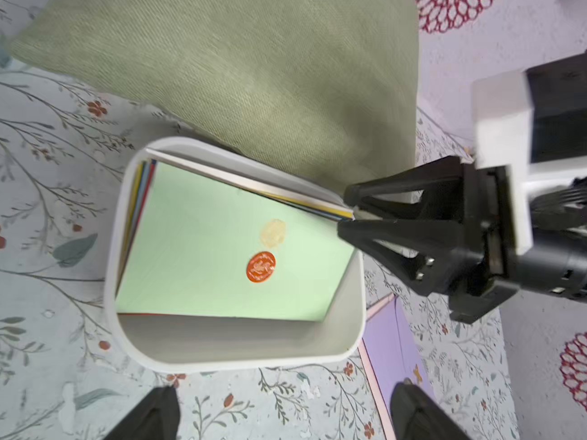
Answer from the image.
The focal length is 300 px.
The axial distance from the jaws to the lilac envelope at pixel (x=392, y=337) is 26.1cm.
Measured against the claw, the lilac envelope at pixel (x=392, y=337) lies right.
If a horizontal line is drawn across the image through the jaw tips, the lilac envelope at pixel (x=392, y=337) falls above it.
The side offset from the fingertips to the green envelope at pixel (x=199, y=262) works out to 7.1cm to the left.
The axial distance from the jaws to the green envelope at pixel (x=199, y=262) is 13.2cm.
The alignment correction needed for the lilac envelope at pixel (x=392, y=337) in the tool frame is 14.2cm to the right and 23.7cm down.
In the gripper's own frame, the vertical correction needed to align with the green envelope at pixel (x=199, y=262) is 3.6cm down.
